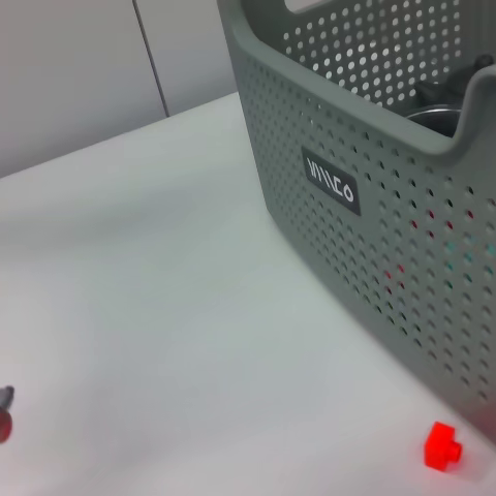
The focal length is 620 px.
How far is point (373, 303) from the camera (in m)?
0.332
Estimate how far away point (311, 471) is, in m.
0.307
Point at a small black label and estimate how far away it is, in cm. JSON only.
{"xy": [330, 190], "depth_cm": 32.1}
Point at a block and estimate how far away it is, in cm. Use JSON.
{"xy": [443, 445], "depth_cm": 28.7}
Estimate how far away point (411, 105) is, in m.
0.516
